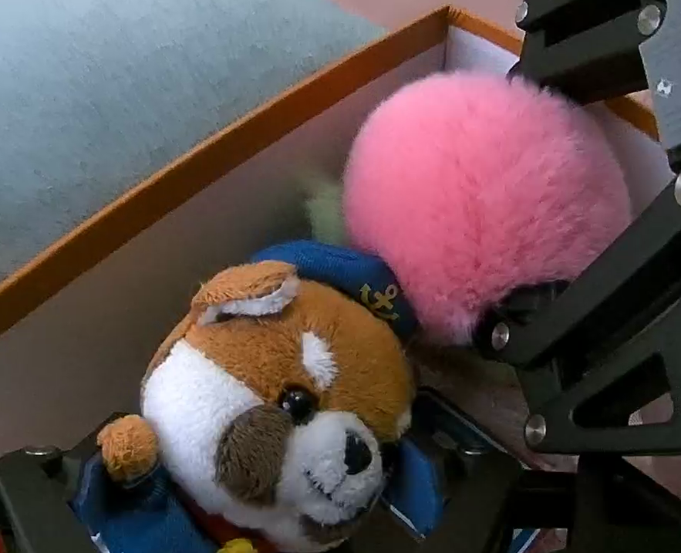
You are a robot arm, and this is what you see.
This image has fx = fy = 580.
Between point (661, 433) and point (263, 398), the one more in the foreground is point (661, 433).
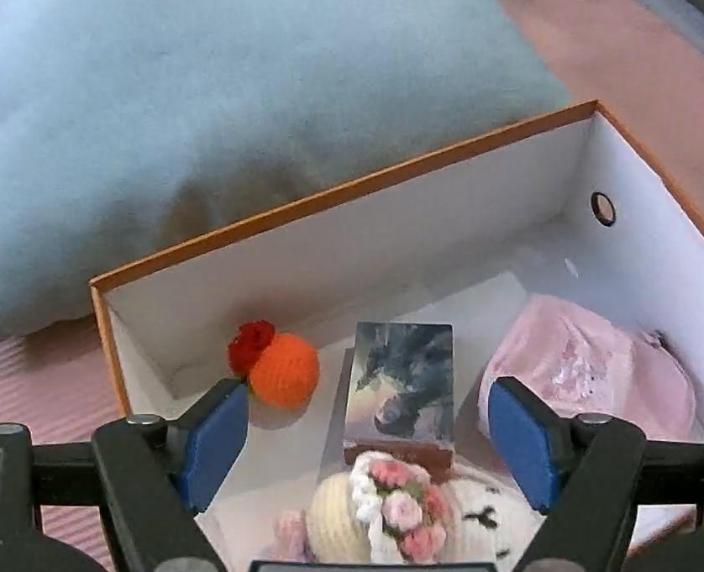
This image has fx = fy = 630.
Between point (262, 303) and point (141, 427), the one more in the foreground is point (141, 427).
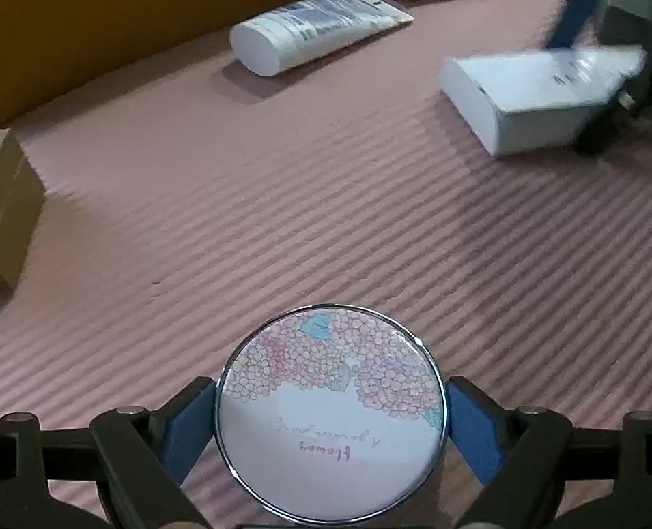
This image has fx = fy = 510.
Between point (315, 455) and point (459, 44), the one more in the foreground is point (315, 455).
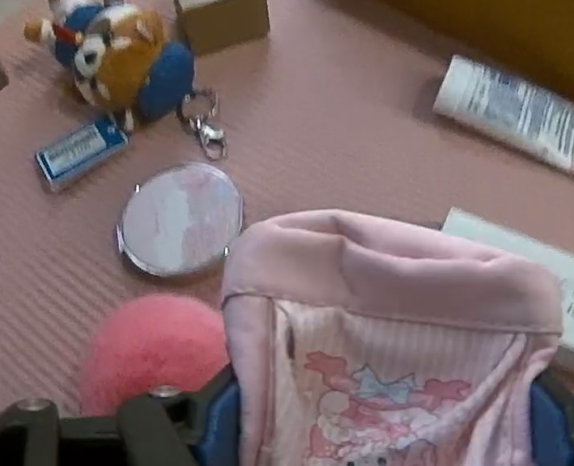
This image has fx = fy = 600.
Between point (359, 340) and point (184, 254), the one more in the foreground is point (359, 340).
